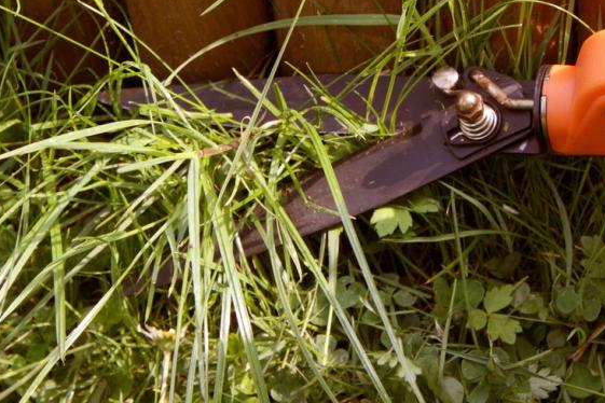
the garden shears at (586, 106) observed depth - 575 millimetres.
the metal blade at (395, 171) camera range - 614 millimetres.
spatial distance the garden shears at (586, 106) to the metal blade at (395, 171) - 88 millimetres.
